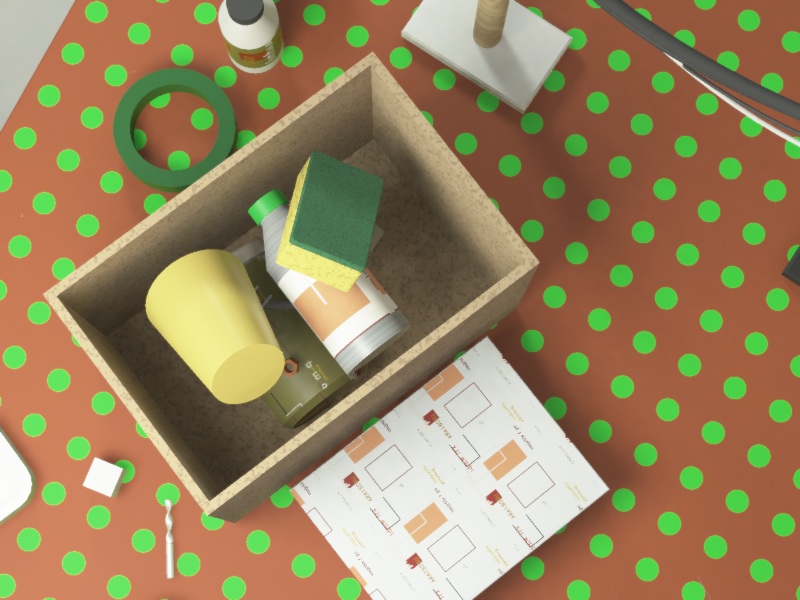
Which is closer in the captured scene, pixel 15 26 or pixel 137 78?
pixel 137 78

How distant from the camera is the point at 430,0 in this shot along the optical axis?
1.451 metres

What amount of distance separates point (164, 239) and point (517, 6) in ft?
1.304

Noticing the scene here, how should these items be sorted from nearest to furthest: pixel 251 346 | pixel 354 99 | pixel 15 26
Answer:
pixel 251 346 < pixel 354 99 < pixel 15 26

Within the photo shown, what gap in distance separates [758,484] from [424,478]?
0.290 metres

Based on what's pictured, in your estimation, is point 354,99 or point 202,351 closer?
point 202,351

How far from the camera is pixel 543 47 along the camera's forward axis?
1445mm

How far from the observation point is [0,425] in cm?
140.5

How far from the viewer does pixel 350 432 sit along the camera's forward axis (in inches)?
54.36

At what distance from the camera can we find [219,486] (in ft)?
4.577

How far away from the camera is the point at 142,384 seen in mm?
1408

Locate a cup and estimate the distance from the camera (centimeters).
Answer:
(217, 324), 120.1 centimeters

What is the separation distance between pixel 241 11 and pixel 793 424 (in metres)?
0.577

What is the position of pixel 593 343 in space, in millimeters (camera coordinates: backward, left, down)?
(-1420, -165, 37)

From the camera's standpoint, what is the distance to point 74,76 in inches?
57.20

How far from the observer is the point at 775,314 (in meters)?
1.425

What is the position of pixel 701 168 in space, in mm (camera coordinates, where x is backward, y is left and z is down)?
(-1444, -262, -114)

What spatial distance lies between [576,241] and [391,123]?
0.711 ft
